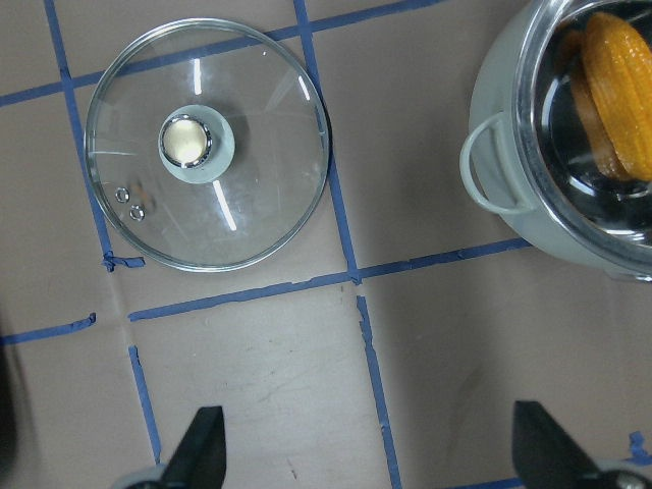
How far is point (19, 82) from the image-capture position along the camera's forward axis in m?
0.462

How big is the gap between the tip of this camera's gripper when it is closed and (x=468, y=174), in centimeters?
21.6

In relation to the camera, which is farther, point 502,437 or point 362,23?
point 502,437

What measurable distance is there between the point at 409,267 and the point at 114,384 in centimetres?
32.7

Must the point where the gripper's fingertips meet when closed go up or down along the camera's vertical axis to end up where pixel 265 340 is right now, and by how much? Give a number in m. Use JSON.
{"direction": "down", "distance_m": 0.039}

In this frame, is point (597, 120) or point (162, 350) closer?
point (597, 120)

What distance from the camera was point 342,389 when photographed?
47.6 centimetres

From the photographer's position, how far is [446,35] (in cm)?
43.4

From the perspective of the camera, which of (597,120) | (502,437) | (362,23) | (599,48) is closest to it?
(599,48)

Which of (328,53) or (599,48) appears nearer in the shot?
(599,48)

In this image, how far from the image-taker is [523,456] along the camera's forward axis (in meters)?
0.138

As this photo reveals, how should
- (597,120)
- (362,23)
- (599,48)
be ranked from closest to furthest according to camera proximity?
(599,48) < (597,120) < (362,23)

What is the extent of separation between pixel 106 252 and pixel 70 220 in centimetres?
4.8

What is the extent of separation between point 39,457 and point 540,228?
0.549 metres

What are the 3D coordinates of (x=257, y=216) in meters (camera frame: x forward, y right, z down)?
(0.462, -0.072, -0.027)

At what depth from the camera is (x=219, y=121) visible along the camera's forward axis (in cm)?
41.8

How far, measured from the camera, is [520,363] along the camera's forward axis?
0.462m

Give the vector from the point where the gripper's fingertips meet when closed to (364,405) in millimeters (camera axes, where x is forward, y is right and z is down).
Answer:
(316, 22, 105)

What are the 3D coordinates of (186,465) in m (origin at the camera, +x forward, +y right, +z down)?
(0.113, -0.034, 0.053)

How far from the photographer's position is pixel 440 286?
459 mm

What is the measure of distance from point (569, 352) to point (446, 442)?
5.92 inches

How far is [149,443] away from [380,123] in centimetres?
40.5

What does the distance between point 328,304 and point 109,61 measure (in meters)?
0.318

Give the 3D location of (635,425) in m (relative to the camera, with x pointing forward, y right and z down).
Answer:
(0.461, 0.300, 0.179)

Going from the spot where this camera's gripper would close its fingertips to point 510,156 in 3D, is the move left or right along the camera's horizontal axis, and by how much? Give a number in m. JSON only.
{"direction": "right", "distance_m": 0.112}

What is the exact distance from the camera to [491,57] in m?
0.363

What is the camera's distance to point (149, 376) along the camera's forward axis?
19.16 inches
